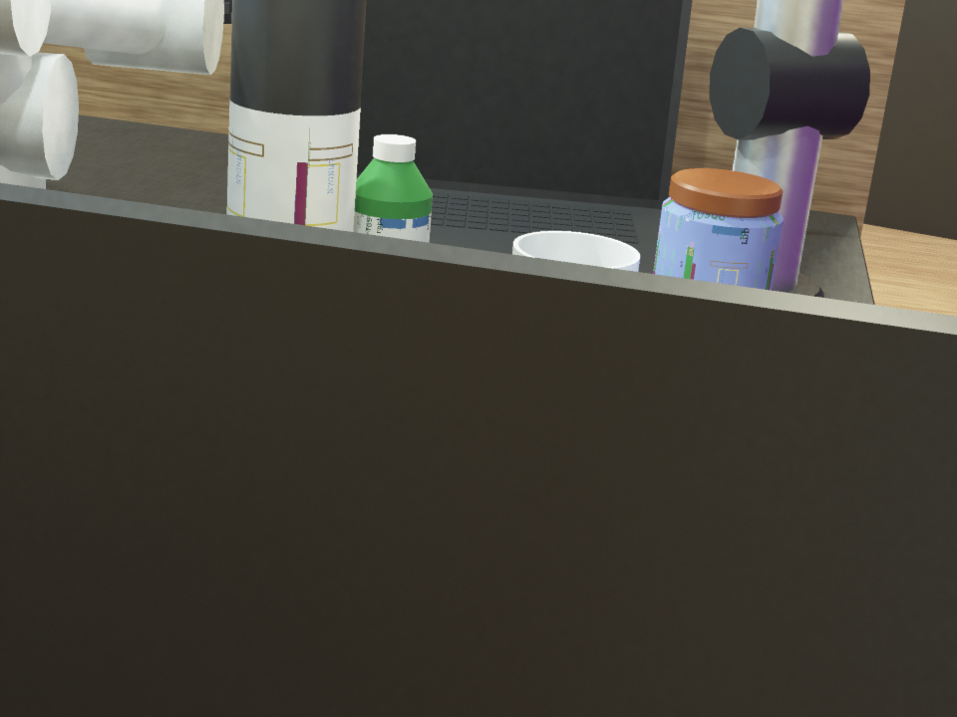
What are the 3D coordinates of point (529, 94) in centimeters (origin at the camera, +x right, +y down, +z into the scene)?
(4.8, -24.8, 133.7)

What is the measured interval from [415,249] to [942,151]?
3986 millimetres

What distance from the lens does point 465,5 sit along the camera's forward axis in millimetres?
1319

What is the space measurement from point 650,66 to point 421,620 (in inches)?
35.63

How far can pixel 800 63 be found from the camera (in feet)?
3.27

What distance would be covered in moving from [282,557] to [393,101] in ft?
2.87

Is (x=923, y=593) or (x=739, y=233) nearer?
(x=923, y=593)

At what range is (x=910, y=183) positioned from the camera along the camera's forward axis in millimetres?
4243

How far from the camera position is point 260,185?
94.8 cm

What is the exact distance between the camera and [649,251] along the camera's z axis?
1222mm

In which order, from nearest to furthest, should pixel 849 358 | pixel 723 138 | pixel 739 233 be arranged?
1. pixel 849 358
2. pixel 739 233
3. pixel 723 138

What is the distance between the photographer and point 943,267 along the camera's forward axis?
3.95m

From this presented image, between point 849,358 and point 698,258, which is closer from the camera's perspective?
point 849,358

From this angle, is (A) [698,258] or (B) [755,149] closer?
(A) [698,258]

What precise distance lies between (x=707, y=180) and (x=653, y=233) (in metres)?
0.36

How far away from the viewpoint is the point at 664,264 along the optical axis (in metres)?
0.93

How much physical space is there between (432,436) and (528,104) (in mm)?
886

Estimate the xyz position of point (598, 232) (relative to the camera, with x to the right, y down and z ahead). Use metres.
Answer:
(0.106, -0.111, 1.261)

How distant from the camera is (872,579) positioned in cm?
48.3

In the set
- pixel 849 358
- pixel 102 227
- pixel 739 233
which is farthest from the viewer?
pixel 739 233

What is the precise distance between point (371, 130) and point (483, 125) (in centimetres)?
10.7

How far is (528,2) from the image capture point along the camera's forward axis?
4.322 feet

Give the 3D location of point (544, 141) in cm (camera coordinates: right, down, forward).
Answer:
(6.3, -20.5, 134.8)
